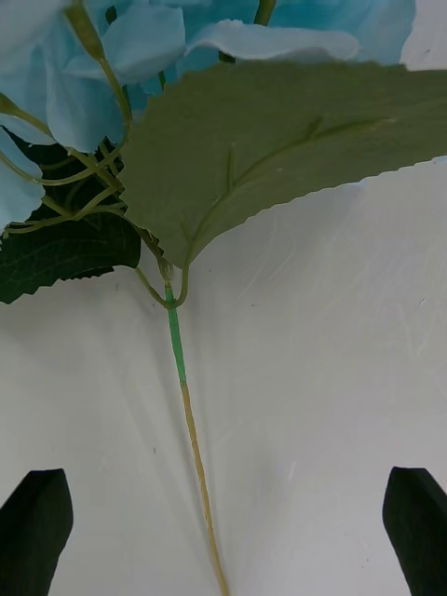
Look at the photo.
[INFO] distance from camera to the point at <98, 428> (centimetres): 17.2
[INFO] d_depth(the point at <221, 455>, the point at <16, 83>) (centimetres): 10.1
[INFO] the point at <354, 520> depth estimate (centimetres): 18.1
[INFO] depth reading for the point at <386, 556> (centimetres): 18.4
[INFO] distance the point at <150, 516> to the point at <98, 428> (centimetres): 5.2
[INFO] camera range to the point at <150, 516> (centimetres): 18.0
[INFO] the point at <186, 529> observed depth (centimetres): 18.1
